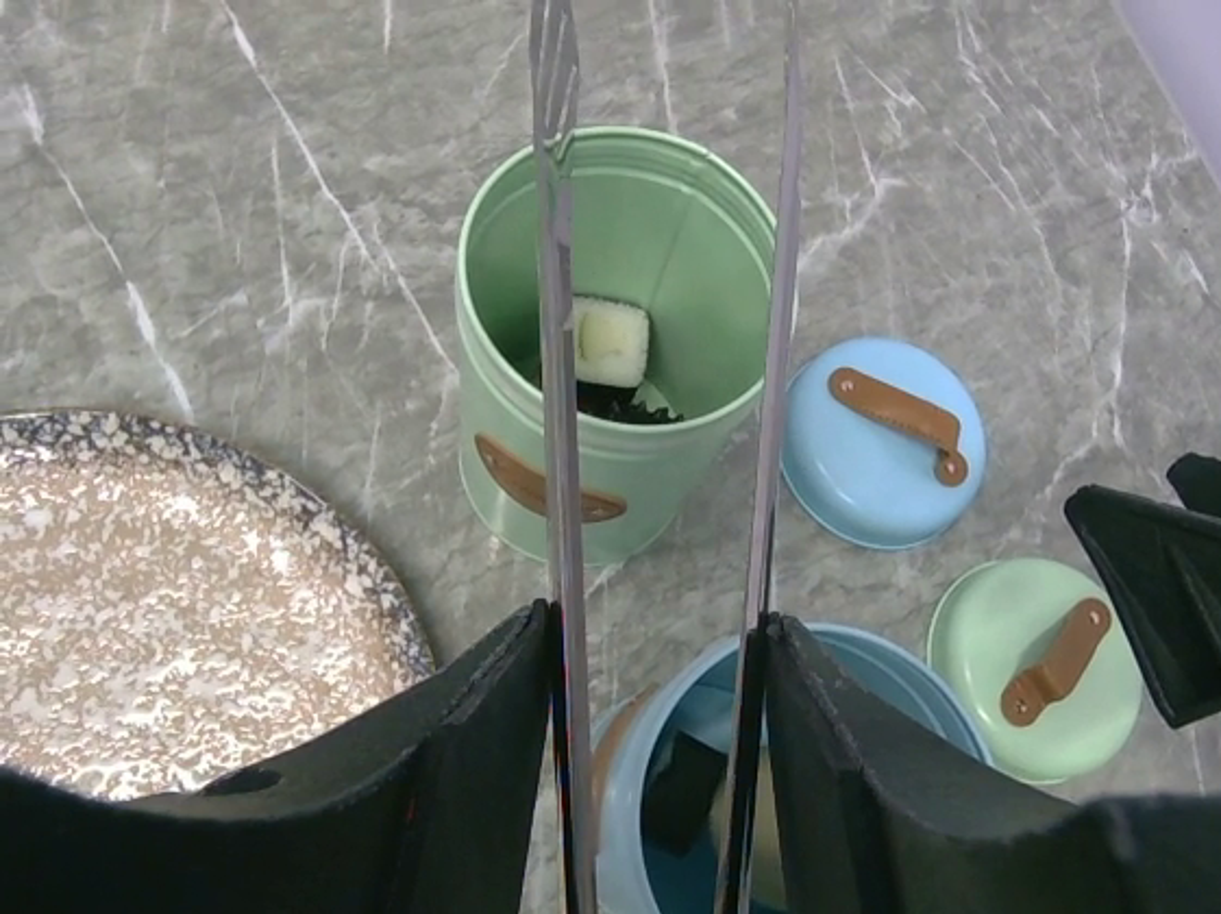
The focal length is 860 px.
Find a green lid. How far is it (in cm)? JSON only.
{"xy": [1028, 643], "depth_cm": 40.4}
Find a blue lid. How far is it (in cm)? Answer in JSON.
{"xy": [867, 403], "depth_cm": 41.1}
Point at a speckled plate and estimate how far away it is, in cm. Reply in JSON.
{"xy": [201, 619], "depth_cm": 33.2}
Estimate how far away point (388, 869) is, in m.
0.070
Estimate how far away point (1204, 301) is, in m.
0.534
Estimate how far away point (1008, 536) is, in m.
0.446
